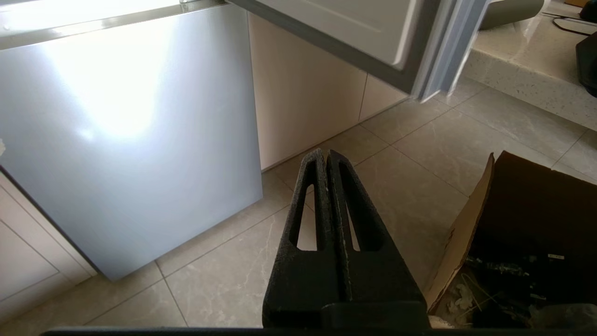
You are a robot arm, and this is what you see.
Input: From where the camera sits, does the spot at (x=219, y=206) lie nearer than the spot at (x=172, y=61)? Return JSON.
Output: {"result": false}
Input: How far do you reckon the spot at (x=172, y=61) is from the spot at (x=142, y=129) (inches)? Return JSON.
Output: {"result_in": 7}
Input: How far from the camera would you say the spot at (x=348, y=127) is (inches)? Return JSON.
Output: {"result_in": 60}
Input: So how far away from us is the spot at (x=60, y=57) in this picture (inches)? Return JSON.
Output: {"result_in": 23}
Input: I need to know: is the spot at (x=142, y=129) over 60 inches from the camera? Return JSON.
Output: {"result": false}
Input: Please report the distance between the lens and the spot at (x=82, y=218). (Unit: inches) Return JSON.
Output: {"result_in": 31}
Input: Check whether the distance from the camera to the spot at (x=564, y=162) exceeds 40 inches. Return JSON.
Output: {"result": true}
